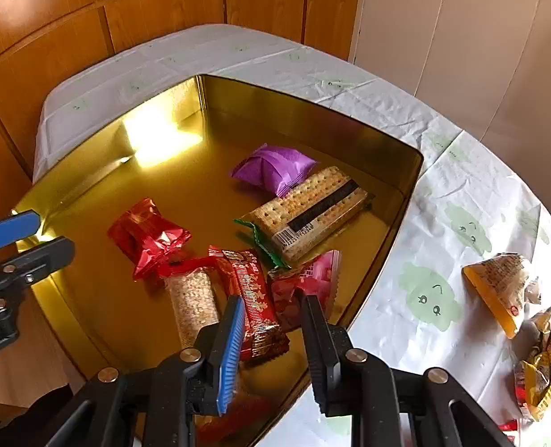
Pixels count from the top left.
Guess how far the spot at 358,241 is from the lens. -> approximately 212 mm
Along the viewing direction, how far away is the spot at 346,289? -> approximately 188 mm
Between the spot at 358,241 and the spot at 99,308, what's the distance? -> approximately 210 mm
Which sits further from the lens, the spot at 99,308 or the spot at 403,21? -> the spot at 403,21
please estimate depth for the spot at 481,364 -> approximately 149 mm
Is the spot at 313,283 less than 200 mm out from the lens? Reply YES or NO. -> YES
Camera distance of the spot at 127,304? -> approximately 176 mm
